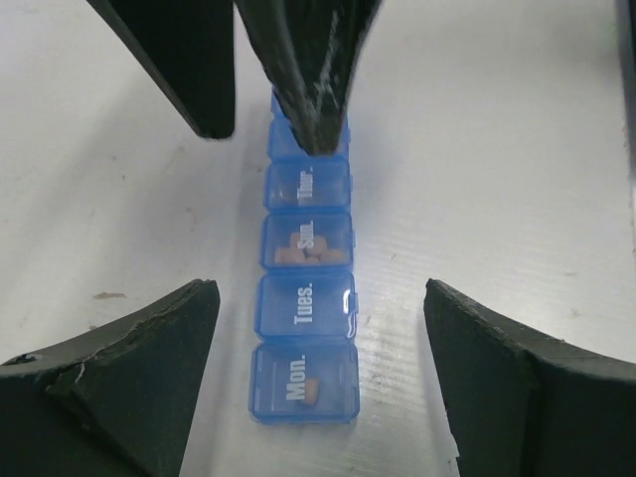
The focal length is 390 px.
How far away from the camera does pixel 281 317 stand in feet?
0.495

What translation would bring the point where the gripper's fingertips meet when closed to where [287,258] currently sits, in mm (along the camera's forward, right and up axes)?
(15, -13, 11)

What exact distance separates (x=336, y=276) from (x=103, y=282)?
0.382ft

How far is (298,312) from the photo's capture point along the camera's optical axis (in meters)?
0.151

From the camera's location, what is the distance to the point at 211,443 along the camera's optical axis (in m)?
0.153

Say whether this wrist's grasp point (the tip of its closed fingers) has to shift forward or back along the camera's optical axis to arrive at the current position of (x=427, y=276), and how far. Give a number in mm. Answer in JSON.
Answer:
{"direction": "forward", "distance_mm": 27}

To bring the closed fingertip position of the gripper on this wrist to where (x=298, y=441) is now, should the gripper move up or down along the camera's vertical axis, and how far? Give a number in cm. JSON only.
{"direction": "down", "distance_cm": 6.0}

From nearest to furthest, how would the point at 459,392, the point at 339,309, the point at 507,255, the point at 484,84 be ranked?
1. the point at 459,392
2. the point at 339,309
3. the point at 507,255
4. the point at 484,84

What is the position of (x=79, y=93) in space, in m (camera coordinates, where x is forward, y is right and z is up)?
(0.252, -0.156, 0.097)

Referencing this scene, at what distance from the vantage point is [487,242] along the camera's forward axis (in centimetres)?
18.1

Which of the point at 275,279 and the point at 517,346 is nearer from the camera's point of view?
the point at 517,346

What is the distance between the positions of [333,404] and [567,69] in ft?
0.752

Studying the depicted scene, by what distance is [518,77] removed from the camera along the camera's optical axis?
0.739 ft

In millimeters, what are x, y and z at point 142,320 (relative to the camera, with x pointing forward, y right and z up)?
(99, -45, -20)

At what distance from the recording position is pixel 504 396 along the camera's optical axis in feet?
0.274

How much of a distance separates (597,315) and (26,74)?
367 mm

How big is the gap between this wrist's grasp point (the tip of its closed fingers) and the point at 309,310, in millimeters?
9

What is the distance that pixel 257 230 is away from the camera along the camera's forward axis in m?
0.195

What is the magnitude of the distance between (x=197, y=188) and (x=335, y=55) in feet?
0.450

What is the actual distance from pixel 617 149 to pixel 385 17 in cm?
16.2

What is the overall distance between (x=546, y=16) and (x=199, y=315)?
276 mm

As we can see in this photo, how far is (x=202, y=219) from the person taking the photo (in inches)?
7.91

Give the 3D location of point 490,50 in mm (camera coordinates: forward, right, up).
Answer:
(237, 106, 118)

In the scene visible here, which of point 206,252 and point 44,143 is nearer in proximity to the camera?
point 206,252

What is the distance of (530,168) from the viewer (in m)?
0.197

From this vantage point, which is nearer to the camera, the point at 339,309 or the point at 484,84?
the point at 339,309

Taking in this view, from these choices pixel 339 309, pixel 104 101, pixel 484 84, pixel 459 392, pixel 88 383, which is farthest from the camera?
pixel 104 101
